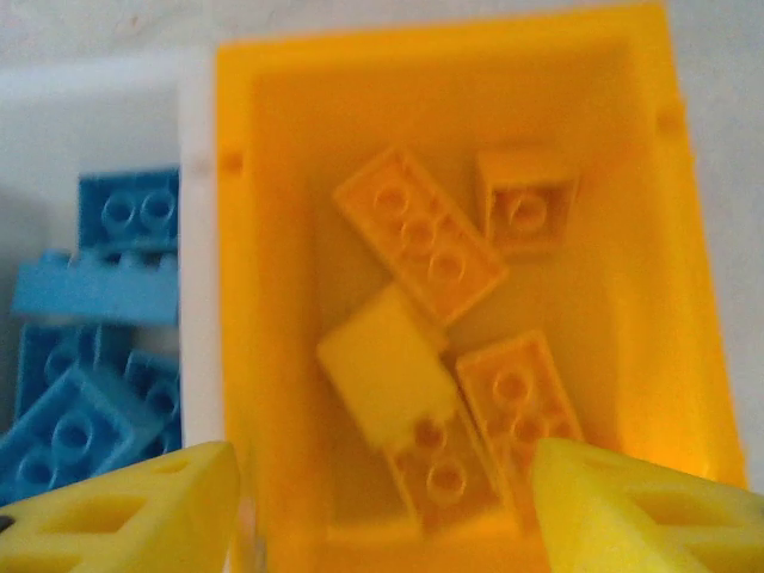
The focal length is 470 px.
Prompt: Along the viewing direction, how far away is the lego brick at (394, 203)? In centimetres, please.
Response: 16.9

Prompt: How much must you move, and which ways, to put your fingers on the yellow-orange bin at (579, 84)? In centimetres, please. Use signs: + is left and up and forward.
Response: -5.6, +6.6, +7.7

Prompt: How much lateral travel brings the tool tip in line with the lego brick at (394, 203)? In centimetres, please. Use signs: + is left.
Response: -0.5

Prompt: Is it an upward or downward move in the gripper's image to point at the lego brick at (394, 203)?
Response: up

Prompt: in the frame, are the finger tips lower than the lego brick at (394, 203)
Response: yes

